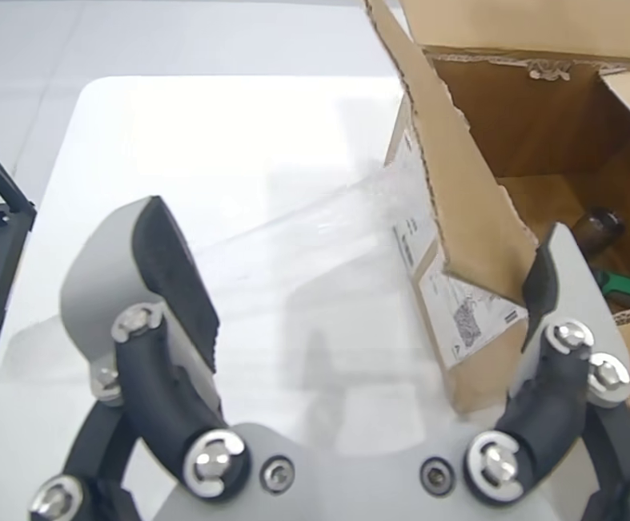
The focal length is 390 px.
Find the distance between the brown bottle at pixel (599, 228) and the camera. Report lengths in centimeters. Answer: 33.7 cm.
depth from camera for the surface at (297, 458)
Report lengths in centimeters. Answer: The depth is 6.8 cm.
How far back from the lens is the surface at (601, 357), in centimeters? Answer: I'd estimate 8.0 cm.
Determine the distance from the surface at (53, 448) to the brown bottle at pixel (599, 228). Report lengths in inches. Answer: Around 18.6 in, point to point.
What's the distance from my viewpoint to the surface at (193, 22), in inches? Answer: It's 65.3 in away.
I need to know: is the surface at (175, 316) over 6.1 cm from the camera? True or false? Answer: True
